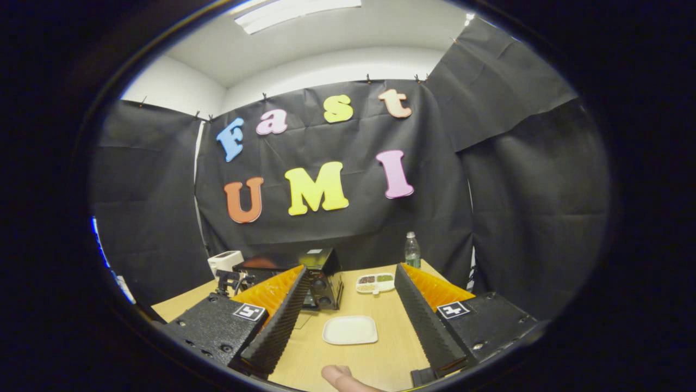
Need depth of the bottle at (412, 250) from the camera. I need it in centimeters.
59.4 cm
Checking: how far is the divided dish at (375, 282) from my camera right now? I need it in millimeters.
621 mm
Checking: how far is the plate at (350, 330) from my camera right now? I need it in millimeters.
347 mm
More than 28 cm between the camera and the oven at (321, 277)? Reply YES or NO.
YES
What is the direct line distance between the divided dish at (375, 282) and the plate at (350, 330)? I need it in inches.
11.6 in
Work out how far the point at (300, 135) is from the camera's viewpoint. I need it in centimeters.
100.4 cm
